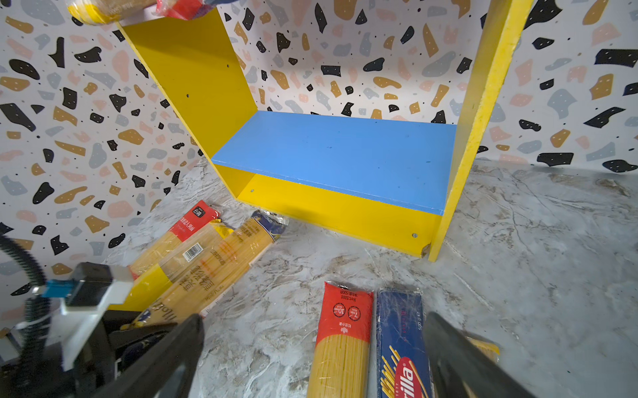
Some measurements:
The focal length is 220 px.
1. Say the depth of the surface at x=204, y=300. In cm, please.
32.6 centimetres
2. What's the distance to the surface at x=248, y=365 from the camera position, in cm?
37.1 centimetres
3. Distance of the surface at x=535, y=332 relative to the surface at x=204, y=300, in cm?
48.3 centimetres
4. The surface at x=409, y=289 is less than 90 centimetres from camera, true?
yep
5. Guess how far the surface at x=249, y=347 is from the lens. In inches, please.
15.3 inches
